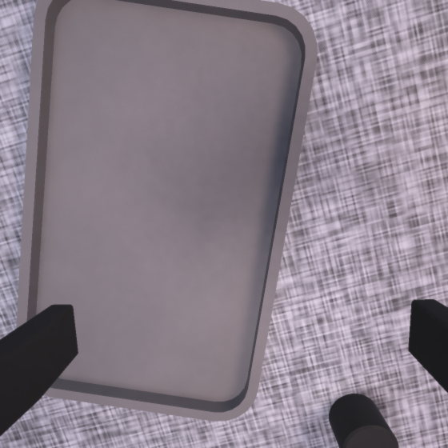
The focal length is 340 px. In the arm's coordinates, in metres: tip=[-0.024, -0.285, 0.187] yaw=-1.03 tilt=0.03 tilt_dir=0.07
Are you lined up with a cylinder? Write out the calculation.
Cylinder: at (360, 424)
Going straight down, the gripper lands at: (235, 243)
Gap right in the picture ≈ 0.079 m
Gap up in the picture ≈ -0.116 m
Picture right, in the arm's axes = (cos(yaw), sin(yaw)) = (cos(-1.03), sin(-1.03)) = (0.515, -0.857)
Picture up, in the arm's axes = (-sin(yaw), cos(yaw)) = (0.857, 0.515)
Move = gap right * picture right + gap up * picture up = 0.079 * (0.515, -0.857) + (-0.116) * (0.857, 0.515) = (-0.059, -0.127) m
Target = tip + move = (-0.024, -0.285) + (-0.059, -0.127) = (-0.083, -0.412) m
Distance to move = sqrt((-0.059)^2 + (-0.127)^2) = 0.140 m
Lined up (within 0.02 m)? 0.140 >= 0.02, so no
